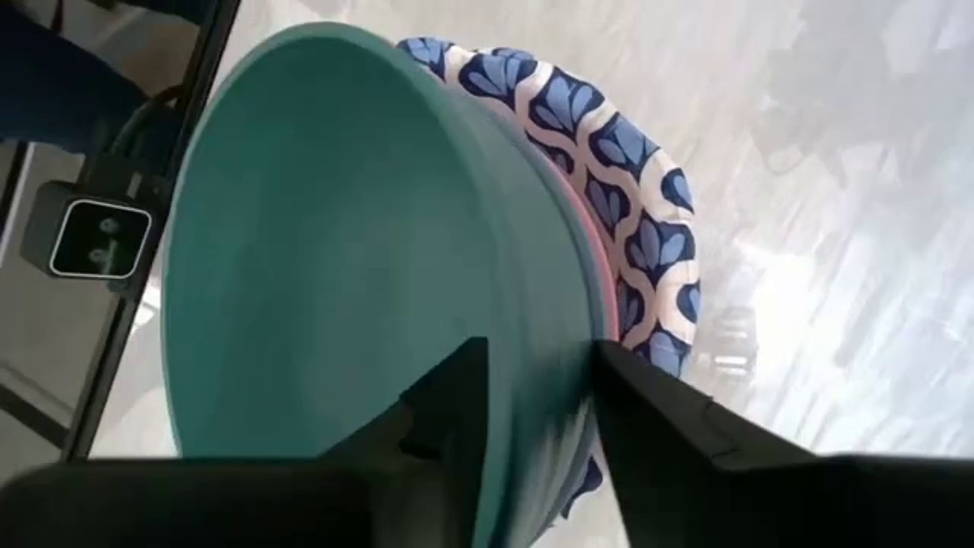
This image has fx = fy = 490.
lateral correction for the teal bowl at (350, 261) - Left
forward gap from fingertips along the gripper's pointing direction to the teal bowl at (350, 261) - 0.072 metres
